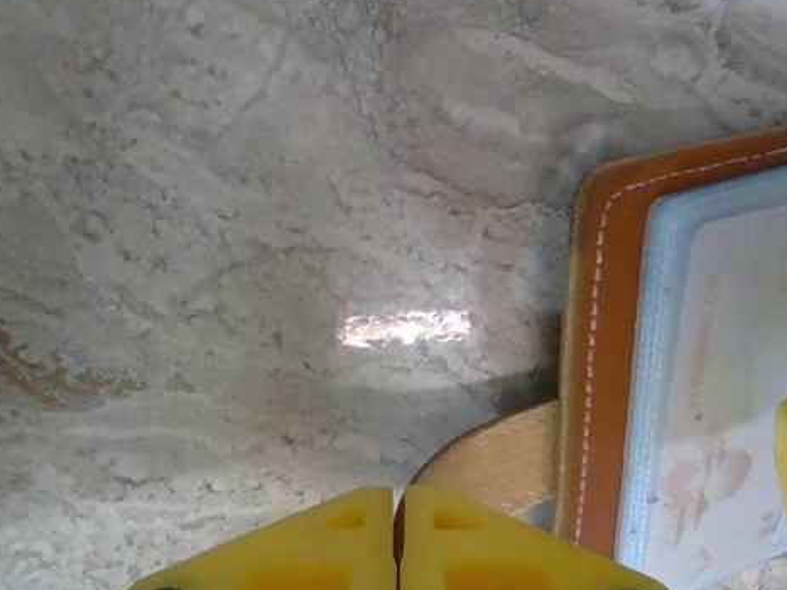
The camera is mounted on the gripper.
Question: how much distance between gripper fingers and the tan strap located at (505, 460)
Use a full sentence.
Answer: The separation between the fingertips and the tan strap located at (505, 460) measures 3.1 cm.

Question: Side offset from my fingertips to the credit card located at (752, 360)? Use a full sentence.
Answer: The sideways correction needed to align the end effector with the credit card located at (752, 360) is 6.6 cm to the right.

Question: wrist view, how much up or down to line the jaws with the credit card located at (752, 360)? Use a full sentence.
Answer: Looking through the wrist camera, the vertical separation between the gripper's forward line and the credit card located at (752, 360) is 0.5 cm up.

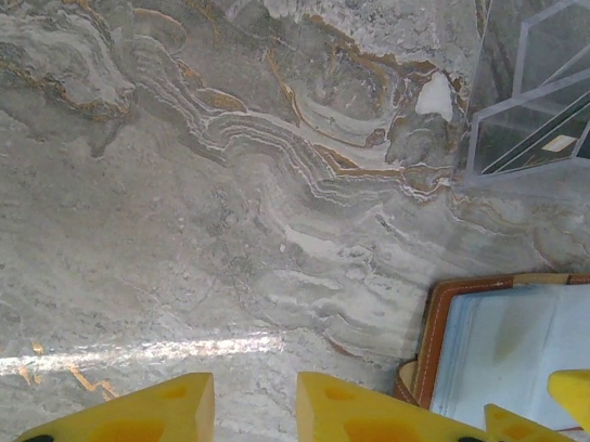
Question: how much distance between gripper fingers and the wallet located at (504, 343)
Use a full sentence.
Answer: The separation between the fingertips and the wallet located at (504, 343) measures 18.2 cm.

